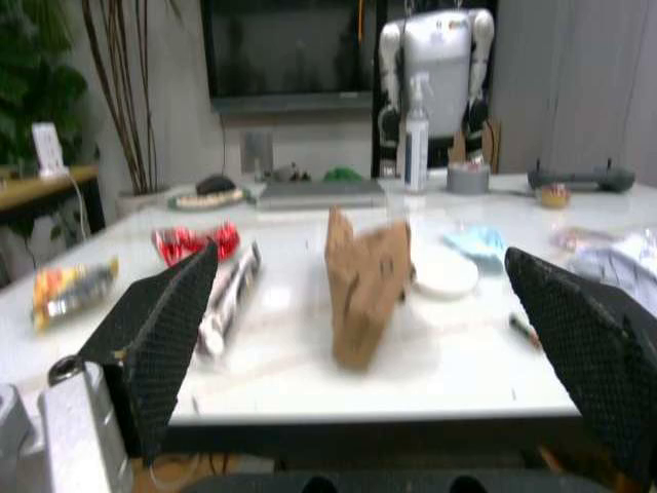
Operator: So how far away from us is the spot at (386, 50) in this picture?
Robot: 107.7 centimetres
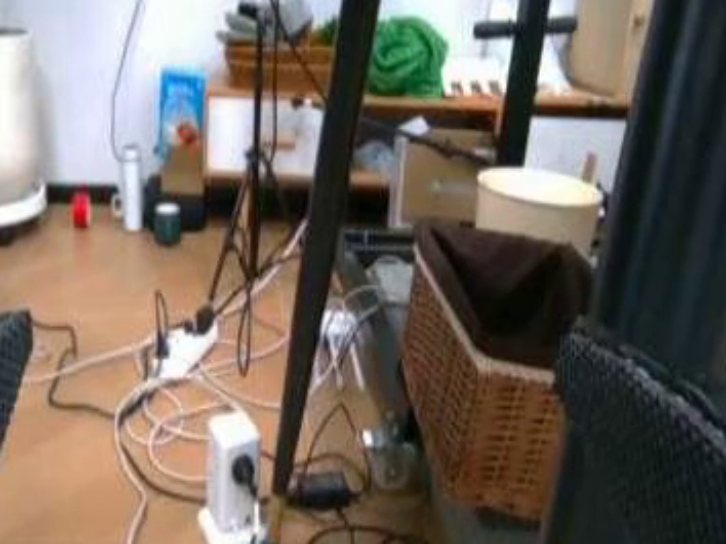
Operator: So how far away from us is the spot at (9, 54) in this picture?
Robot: 192.3 centimetres
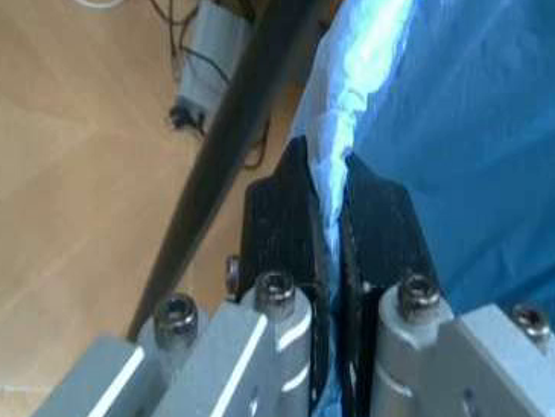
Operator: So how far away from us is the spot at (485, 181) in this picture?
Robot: 23.2 centimetres
